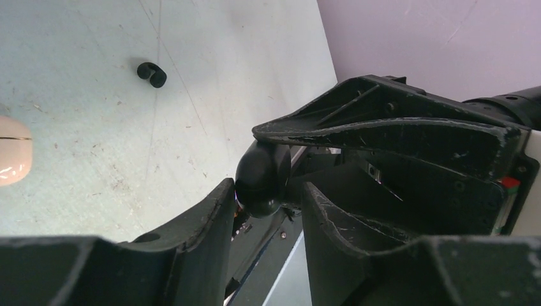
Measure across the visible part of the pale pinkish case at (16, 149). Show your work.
True size ~ 3.9 cm
Edge pixels: (16, 120), (16, 182)
Size in pixels = 182 - 120 = 62 px
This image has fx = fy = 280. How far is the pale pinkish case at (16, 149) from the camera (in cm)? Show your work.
Distance = focal length * true size / size in pixels = 280 * 3.9 / 62 = 17.6 cm
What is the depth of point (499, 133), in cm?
9.7
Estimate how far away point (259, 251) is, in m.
0.39
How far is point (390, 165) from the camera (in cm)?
17.3
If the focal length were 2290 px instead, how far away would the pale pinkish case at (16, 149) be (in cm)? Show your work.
Distance = focal length * true size / size in pixels = 2290 * 3.9 / 62 = 144.0 cm
